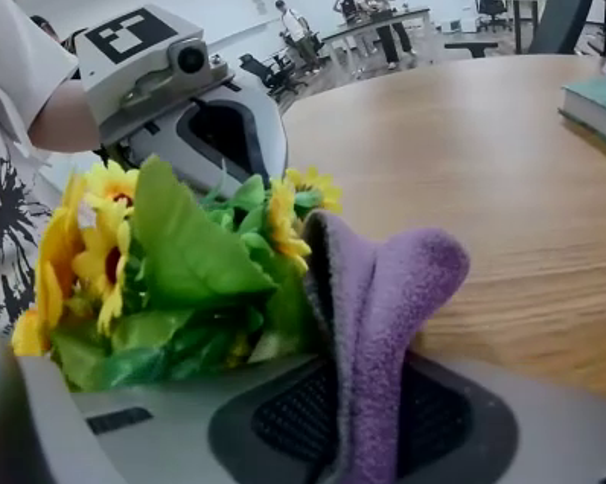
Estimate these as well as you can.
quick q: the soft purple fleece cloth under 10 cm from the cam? Yes
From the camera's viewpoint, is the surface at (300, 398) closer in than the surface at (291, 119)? Yes
